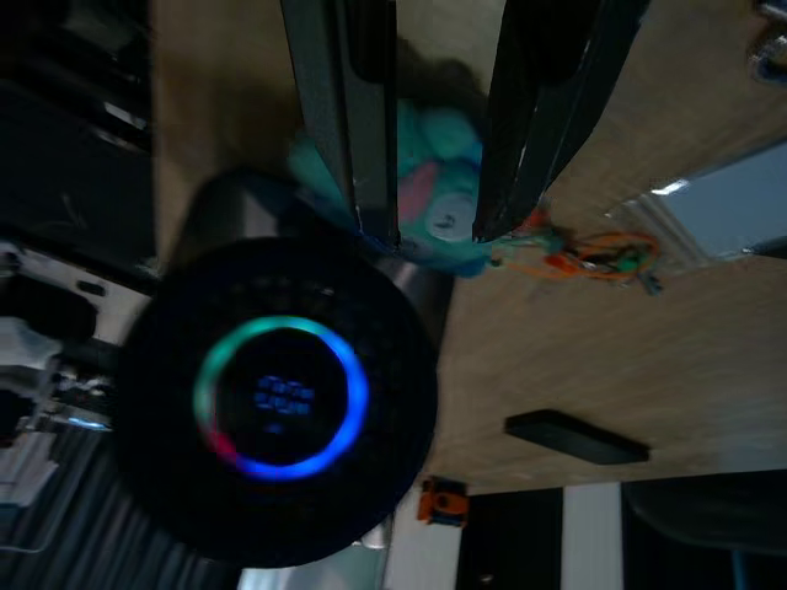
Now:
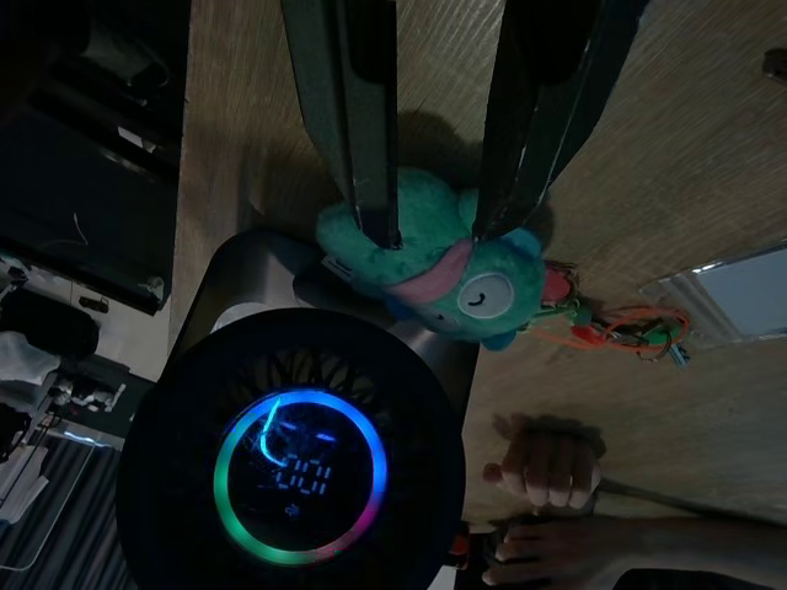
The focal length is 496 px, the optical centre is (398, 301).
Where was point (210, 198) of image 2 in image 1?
[189, 138]
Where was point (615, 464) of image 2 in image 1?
[598, 408]
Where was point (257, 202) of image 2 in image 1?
[234, 139]
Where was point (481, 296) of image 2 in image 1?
[449, 219]
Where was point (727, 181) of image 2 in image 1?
[679, 90]
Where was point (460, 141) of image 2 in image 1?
[423, 63]
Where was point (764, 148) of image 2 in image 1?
[711, 51]
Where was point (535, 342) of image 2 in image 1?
[513, 278]
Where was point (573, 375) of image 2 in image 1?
[553, 313]
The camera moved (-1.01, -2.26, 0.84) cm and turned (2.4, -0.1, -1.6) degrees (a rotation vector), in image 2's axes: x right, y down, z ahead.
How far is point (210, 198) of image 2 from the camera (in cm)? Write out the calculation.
Same point in image 1: (189, 138)
Lens distortion: small
With the camera's turn undone = (189, 138) rotated by (-2.4, 0.1, 1.6) degrees = (197, 155)
Shift in y = 155 − 198 = -43 px
Pixels from centre = 155 − 301 = -146 px
Depth = (focal length × move down − pixels from centre × move ahead) / shift = (496 × (-2.26) − (-146) × 0.84) / (-43) = (-1120.96 − (-122.64)) / (-43) = -998.32 / (-43) = 23.2 cm
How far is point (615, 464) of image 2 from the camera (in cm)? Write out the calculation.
Same point in image 1: (598, 408)
Lens distortion: small
With the camera's turn undone = (598, 408) rotated by (-2.4, 0.1, 1.6) degrees = (598, 436)
Shift in y = 436 − 464 = -28 px
Pixels from centre = 436 − 301 = 135 px
Depth = (focal length × move down − pixels from centre × move ahead) / shift = (496 × (-2.26) − 135 × 0.84) / (-28) = (-1120.96 − 113.4) / (-28) = -1234.36 / (-28) = 44.1 cm
